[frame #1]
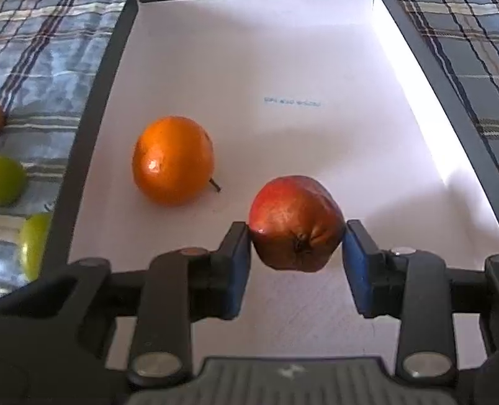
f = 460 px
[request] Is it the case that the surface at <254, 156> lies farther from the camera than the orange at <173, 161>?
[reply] Yes.
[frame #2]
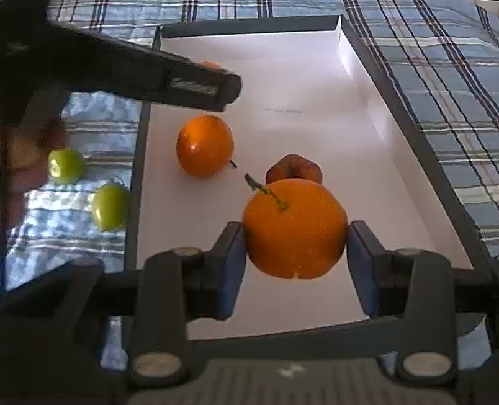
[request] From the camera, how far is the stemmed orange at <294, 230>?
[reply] Roughly 139 mm.
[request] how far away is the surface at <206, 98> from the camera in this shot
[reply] Roughly 204 mm.
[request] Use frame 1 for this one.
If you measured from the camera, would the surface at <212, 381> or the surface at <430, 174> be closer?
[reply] The surface at <212, 381>.
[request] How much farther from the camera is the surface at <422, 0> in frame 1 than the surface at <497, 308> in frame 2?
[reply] 254 mm.
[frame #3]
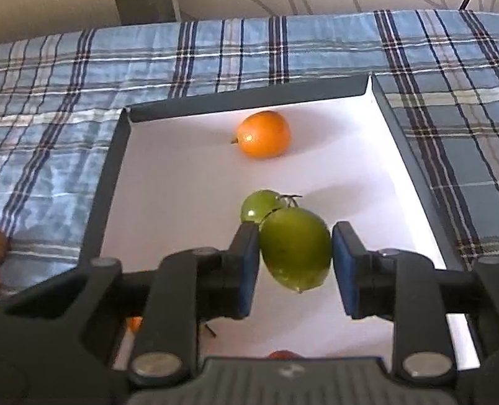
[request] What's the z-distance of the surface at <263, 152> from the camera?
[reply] Roughly 295 mm.
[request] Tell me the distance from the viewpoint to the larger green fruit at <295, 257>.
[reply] Roughly 131 mm.
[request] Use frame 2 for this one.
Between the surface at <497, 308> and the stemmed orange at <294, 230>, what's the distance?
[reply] Roughly 72 mm.
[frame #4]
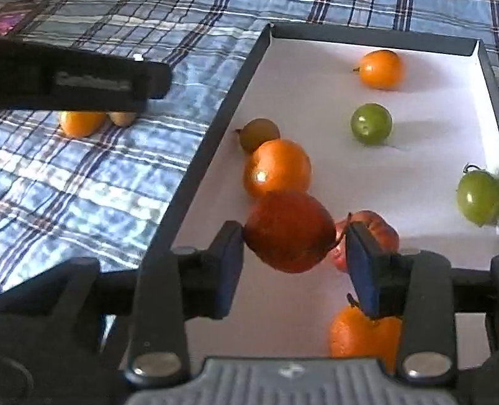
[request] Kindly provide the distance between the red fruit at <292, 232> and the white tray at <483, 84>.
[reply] Roughly 239 mm.
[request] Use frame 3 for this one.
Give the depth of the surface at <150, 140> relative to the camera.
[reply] Roughly 311 mm.
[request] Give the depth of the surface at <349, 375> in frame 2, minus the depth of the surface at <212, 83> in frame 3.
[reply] -324 mm.
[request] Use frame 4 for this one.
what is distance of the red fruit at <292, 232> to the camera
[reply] Roughly 132 mm.
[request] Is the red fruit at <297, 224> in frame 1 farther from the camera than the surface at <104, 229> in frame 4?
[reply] No.
